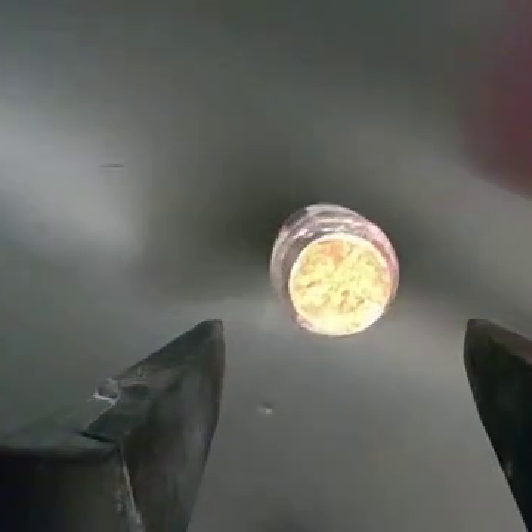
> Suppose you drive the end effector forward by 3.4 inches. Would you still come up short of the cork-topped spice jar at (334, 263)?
no
